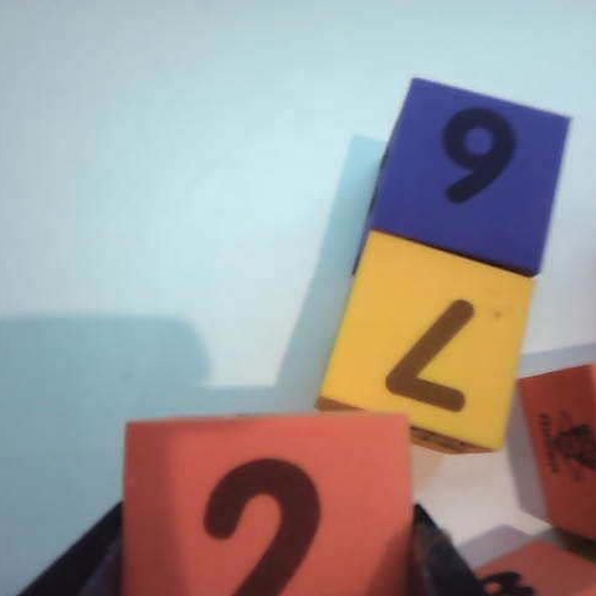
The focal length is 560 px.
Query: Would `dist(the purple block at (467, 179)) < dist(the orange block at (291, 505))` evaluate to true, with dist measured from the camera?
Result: no
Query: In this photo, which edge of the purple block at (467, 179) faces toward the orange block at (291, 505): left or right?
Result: left
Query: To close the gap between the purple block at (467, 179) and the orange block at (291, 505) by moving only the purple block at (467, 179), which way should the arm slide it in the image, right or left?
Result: left
